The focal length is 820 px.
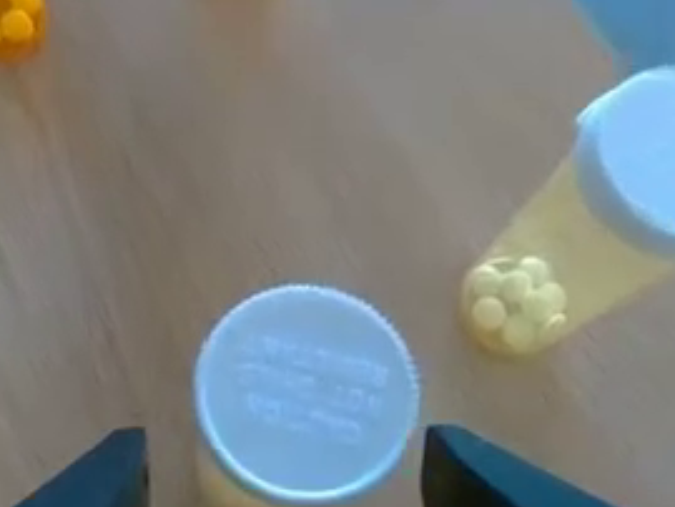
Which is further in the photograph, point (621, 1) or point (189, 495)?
point (621, 1)

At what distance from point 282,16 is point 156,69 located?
1.26 inches

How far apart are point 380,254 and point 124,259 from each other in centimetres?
5.2

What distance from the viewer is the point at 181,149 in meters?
0.171

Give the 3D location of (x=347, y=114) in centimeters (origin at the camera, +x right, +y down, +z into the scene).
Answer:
(0.1, -3.0, 18.2)

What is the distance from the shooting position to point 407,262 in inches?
6.73

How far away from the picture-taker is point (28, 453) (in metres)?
0.141

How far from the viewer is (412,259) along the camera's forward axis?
0.562 ft

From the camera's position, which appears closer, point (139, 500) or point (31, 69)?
point (139, 500)

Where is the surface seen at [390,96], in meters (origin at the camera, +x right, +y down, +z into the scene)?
(0.011, -0.034, 0.186)

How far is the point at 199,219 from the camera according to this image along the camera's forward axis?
6.51 inches

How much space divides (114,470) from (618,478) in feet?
0.364

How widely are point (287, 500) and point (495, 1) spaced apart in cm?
14.7

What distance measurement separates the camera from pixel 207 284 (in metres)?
0.160

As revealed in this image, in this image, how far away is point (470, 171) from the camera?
0.598 ft

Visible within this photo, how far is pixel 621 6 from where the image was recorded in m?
1.558

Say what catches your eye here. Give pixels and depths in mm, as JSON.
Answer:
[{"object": "yellow bottle", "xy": [299, 402], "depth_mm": 96}]

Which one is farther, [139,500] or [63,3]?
[63,3]
